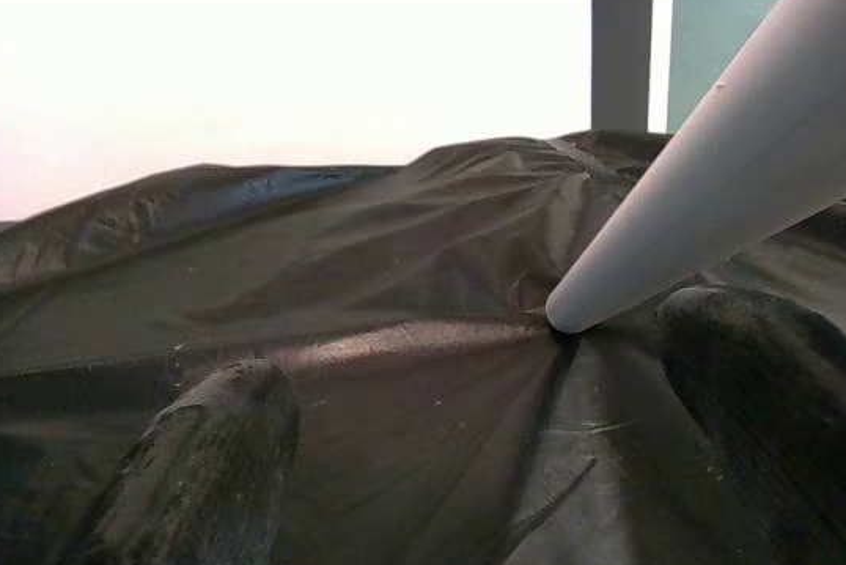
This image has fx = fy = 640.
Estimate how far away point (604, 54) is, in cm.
54.7
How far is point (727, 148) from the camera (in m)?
0.107
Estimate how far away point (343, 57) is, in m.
0.556
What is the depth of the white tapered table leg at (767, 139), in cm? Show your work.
Actual size: about 2.9 cm
Endpoints: (708, 93), (844, 199)
Size in pixels = sqrt((844 - 708)^2 + (199 - 93)^2) = 172 px
Depth = focal length * actual size / size in pixels = 640 * 2.9 / 172 = 10.8 cm
